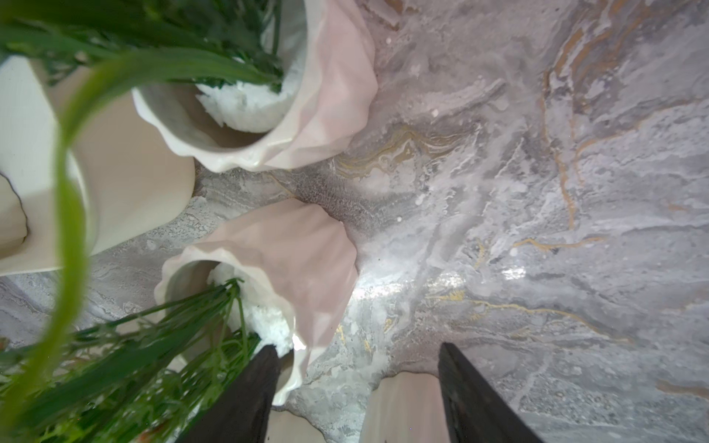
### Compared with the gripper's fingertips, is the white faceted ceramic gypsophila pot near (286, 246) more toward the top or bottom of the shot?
top

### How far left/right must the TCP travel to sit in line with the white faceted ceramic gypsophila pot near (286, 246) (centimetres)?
left 3.5

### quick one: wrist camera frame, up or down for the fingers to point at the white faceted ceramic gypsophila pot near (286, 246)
up

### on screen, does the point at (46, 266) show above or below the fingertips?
above

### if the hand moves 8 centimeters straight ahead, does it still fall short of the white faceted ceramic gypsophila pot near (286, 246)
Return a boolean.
false

